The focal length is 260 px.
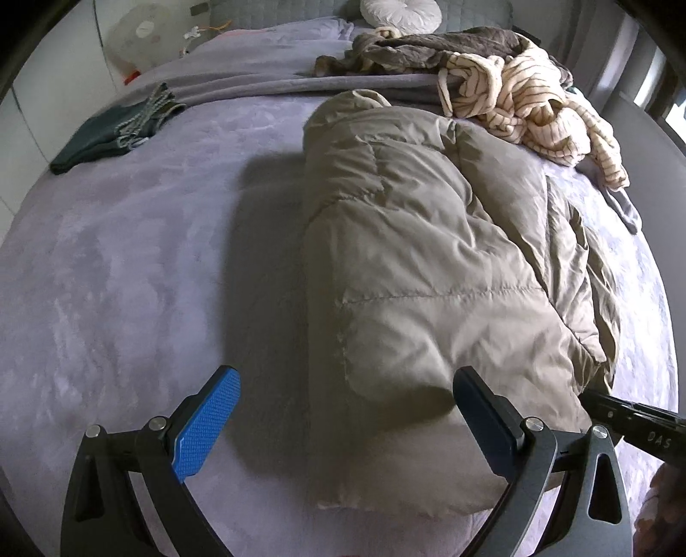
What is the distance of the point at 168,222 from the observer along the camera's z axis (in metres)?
0.257

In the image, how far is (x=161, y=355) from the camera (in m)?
0.198

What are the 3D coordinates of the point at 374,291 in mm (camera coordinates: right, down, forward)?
(16, 0, 132)

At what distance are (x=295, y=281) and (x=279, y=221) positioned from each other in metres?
0.075

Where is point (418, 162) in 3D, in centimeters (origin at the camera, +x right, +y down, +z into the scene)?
(5.0, -8.7, 15.8)

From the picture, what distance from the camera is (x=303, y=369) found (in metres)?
0.204

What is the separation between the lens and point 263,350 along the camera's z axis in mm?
210

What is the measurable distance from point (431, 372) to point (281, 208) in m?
0.232

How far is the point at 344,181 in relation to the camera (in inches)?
6.42

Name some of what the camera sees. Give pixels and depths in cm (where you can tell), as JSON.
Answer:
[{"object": "lilac bed cover", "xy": [128, 256], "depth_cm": 23.1}, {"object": "white round pillow", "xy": [401, 13]}, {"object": "striped cream garment", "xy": [522, 102], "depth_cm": 33.0}, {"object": "dark green folded garment", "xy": [112, 133]}, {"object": "large khaki puffer jacket", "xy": [411, 256], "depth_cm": 13.4}, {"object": "brown blanket", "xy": [428, 46]}]

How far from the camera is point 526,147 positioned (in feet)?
1.353

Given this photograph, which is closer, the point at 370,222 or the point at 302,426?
the point at 370,222

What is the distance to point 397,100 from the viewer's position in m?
0.434

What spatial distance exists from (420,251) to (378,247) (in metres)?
0.022

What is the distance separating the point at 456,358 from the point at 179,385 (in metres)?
0.216

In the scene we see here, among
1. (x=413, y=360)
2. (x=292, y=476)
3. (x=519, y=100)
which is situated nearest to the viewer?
(x=413, y=360)

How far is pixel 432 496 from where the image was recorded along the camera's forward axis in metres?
0.092

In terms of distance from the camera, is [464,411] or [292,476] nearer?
[464,411]
